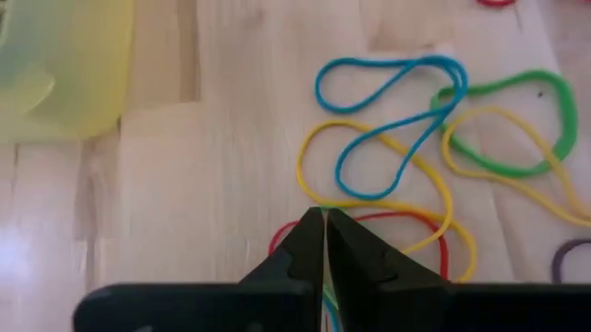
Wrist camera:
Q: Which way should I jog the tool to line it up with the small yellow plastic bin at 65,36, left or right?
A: Left
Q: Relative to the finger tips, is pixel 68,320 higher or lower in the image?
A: Lower
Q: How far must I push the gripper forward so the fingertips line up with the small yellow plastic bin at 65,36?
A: 0.026 metres
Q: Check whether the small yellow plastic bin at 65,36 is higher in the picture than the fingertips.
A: Yes
